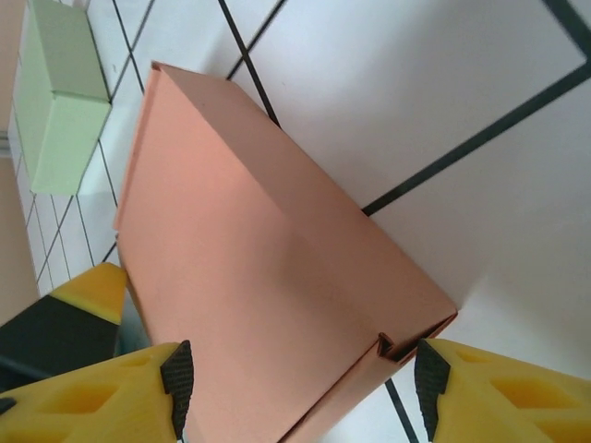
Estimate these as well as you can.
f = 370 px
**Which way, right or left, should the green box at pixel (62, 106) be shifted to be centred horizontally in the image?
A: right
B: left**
A: right

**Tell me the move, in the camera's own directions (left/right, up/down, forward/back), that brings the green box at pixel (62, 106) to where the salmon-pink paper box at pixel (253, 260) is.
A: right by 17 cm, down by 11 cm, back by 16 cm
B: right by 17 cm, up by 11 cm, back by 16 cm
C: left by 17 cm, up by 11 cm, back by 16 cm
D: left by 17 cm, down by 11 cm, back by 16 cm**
A: right by 17 cm, down by 11 cm, back by 16 cm

